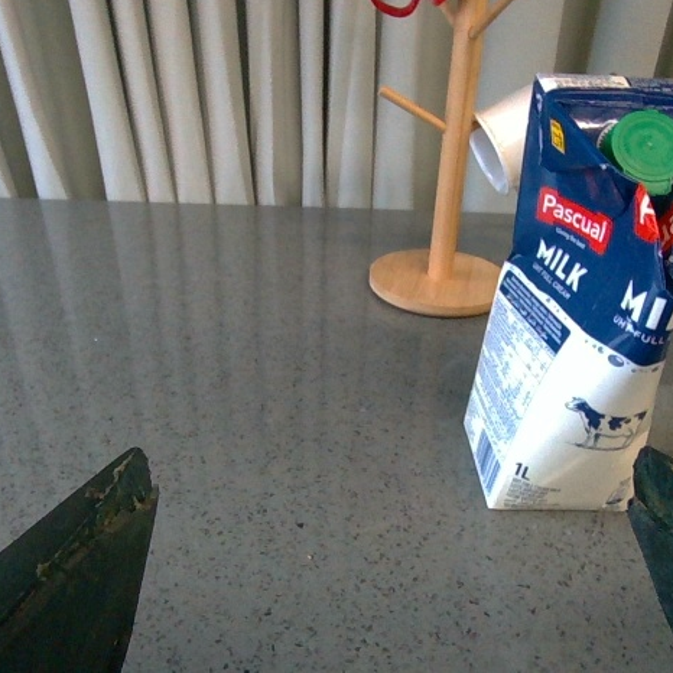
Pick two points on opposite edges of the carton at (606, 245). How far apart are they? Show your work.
True span ≈ 19.8 cm
Endpoints: (552, 507), (641, 79)
Span in pixels = √((641 − 552)² + (507 − 79)²) = 437 px
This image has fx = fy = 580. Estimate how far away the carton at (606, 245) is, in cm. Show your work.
Distance = focal length × true span / span in pixels = 580 × 19.8 / 437 = 26.3 cm
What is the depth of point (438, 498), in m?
0.301
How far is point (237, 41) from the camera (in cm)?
63.7
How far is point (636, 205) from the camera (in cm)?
20.7
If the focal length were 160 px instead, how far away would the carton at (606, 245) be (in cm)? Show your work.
Distance = focal length × true span / span in pixels = 160 × 19.8 / 437 = 7.2 cm
